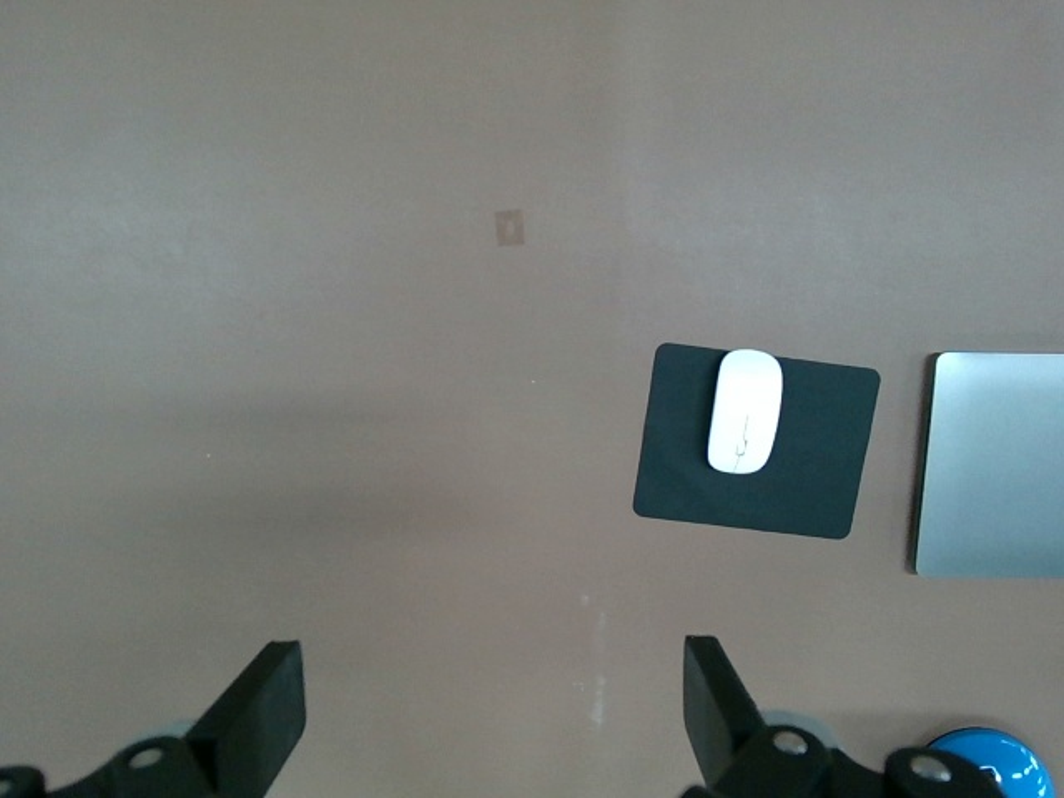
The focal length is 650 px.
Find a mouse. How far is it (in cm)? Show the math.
Pixel: (748, 399)
Endpoints: (735, 473), (756, 350)
Span in pixels = √((756 - 735)² + (473 - 350)²) = 125 px
Physical span ≈ 11.3 cm
Depth = focal length · physical span / span in pixels = 650 · 11.3 / 125 = 58.8 cm
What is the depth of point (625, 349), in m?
0.58
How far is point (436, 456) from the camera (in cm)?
59.5
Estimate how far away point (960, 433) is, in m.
0.58
